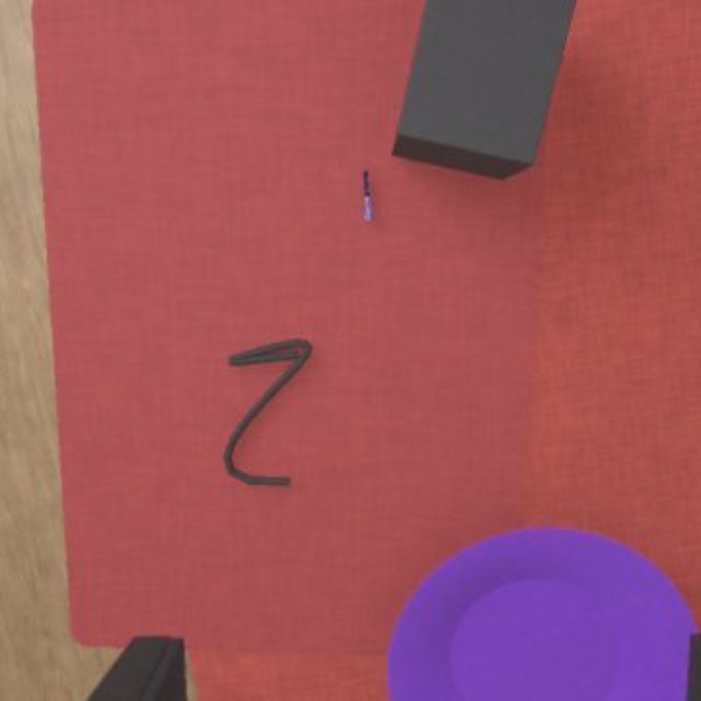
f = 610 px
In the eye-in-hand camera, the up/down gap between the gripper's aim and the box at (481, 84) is 13.6 centimeters up.
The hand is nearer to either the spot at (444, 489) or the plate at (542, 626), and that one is the spot at (444, 489).
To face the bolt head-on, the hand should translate 0.3 centimeters to the left and 9.4 centimeters up.
